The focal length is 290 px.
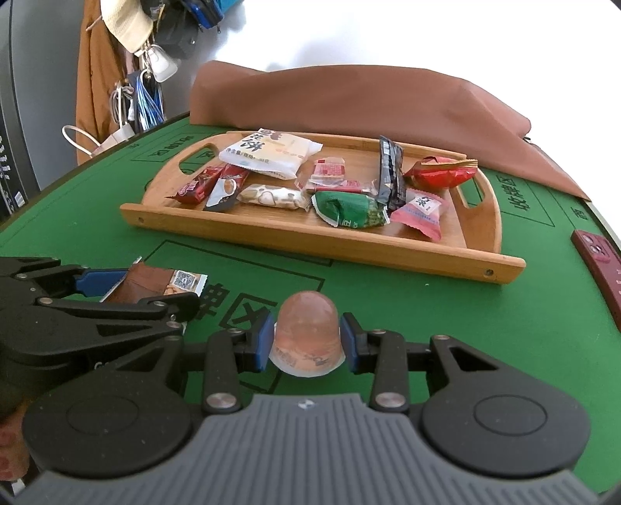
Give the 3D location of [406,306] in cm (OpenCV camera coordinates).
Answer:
(7.0, 4.1, 19.2)

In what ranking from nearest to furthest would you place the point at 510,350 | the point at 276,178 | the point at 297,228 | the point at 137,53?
the point at 510,350 < the point at 297,228 < the point at 276,178 < the point at 137,53

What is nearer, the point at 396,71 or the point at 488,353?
the point at 488,353

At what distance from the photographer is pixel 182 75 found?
3.339ft

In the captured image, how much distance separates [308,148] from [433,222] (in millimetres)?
198

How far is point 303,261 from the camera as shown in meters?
0.230

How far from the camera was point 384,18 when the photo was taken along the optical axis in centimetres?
69.7

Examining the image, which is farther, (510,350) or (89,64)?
(89,64)

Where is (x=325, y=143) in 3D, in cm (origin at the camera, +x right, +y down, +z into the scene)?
(2.8, -15.5, 41.4)

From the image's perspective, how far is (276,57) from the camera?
0.889 m

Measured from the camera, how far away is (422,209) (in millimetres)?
231

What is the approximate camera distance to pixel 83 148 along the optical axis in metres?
0.745

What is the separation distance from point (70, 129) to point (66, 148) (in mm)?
124

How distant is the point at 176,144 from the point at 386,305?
0.510 m

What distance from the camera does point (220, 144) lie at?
15.33 inches

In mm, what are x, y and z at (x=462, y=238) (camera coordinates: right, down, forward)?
(141, -8, 238)

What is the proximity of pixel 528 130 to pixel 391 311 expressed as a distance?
0.732 m

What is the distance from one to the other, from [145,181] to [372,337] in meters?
0.405

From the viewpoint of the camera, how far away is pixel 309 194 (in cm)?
28.4

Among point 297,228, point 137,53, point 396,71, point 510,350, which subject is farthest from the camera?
point 137,53

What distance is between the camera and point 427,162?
256 millimetres

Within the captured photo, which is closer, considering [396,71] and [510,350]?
[510,350]

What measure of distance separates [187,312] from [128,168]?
39.6 centimetres
